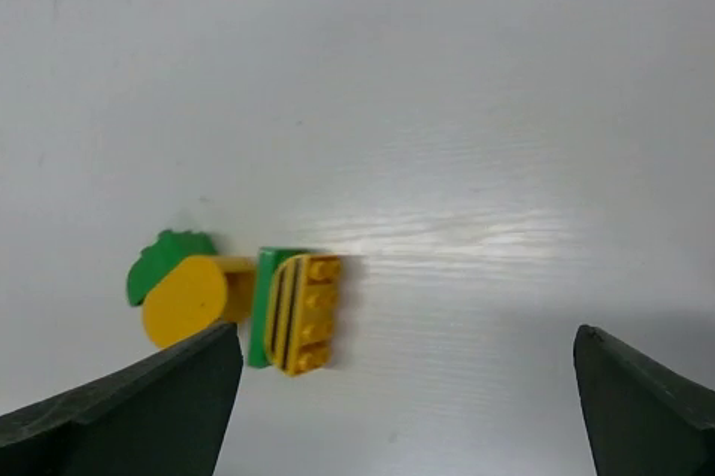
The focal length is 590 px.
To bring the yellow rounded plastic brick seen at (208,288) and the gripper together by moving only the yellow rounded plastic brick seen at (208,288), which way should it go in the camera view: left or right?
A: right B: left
A
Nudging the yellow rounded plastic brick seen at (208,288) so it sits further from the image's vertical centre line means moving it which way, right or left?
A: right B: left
B
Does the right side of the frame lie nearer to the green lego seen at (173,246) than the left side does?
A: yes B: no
B
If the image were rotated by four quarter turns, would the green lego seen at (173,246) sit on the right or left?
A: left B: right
A
